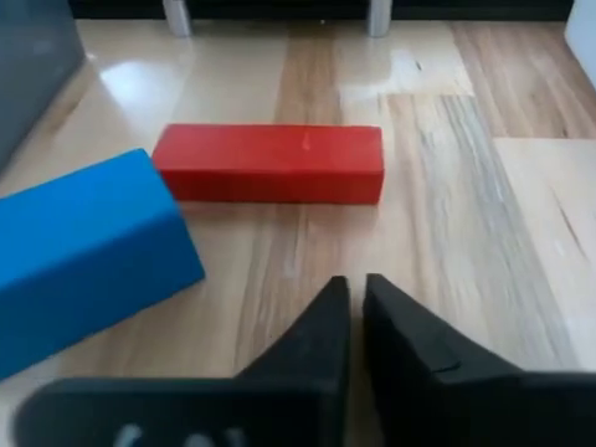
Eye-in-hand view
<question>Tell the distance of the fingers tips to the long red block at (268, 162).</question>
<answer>Approx. 49 millimeters</answer>
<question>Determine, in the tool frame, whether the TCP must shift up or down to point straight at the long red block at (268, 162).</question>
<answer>Up</answer>
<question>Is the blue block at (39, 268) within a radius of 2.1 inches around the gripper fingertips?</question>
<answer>No</answer>
